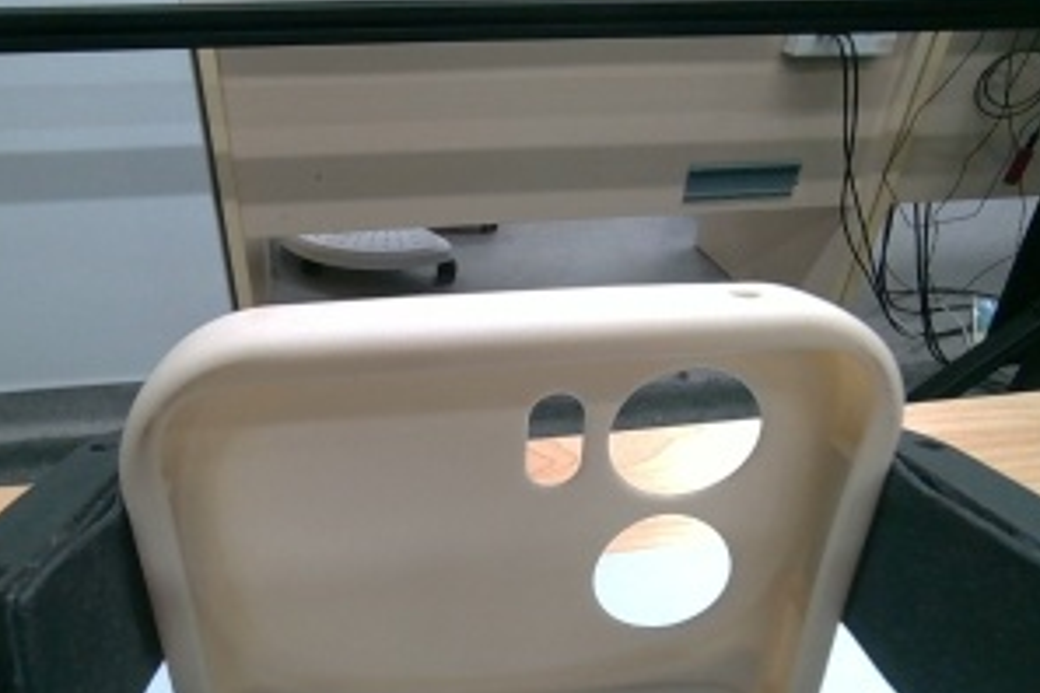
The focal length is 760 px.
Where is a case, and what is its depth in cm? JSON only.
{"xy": [421, 691], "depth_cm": 9.2}
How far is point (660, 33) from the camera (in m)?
0.87
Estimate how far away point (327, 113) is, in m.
1.19
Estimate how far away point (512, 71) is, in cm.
119.3
